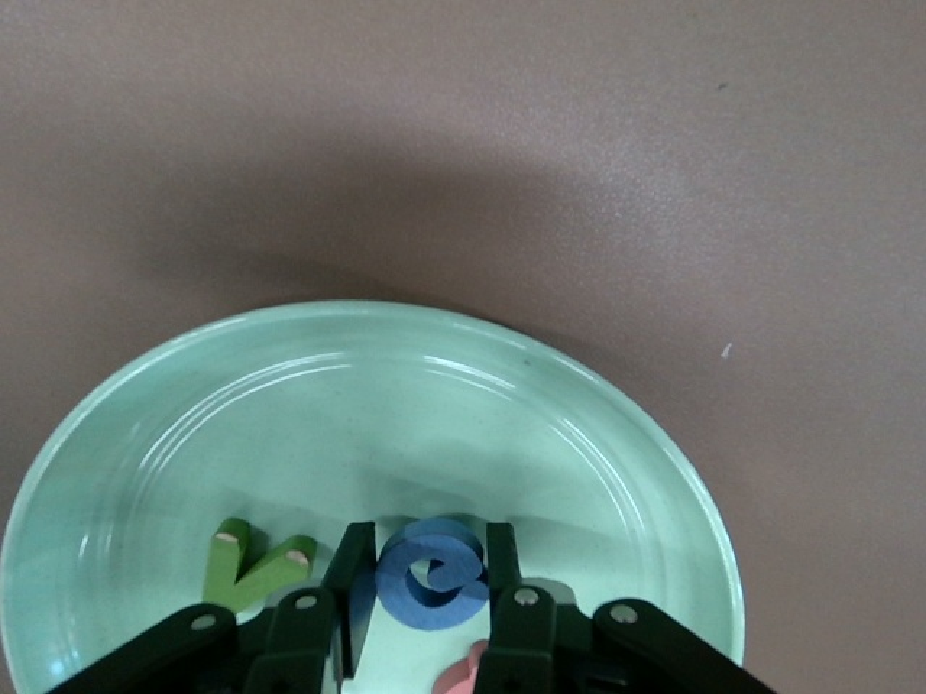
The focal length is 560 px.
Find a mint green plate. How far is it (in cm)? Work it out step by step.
Pixel: (300, 418)
Edges: (15, 505), (694, 473)
Span in the image = √((694 - 15)² + (505 - 473)²) = 680 px
Real span ≈ 17.5 cm
Depth = focal length × real span / span in the image = 560 × 17.5 / 680 = 14.4 cm
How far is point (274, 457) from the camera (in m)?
0.161
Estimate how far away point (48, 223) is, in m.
0.149
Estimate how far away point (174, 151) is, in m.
0.143
